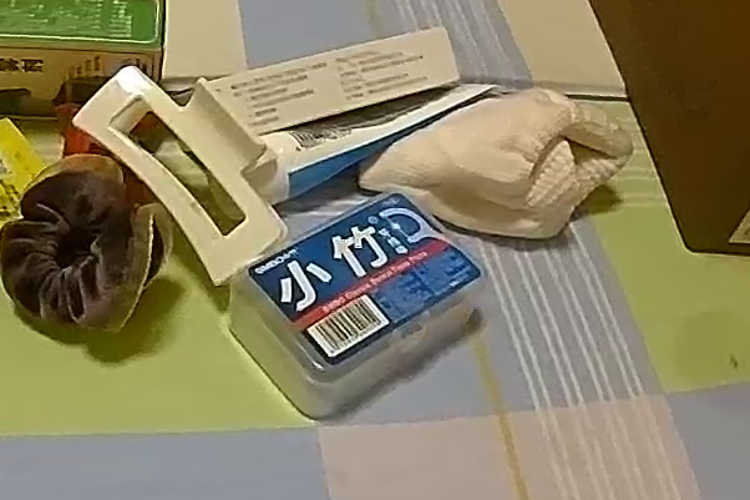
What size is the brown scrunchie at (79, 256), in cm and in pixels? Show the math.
Real size ~ 5.8 cm
Opposite edges: (37, 317), (124, 179)
Size in pixels = sqrt((124 - 37)**2 + (317 - 179)**2) = 163 px
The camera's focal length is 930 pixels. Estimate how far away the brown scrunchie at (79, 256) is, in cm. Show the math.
Distance = focal length * real size / size in pixels = 930 * 5.8 / 163 = 33.1 cm
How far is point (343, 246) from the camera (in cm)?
33.6
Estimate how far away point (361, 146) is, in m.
0.377
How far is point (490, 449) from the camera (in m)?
0.331
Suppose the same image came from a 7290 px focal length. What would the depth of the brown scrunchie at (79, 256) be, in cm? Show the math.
Distance = focal length * real size / size in pixels = 7290 * 5.8 / 163 = 259.4 cm
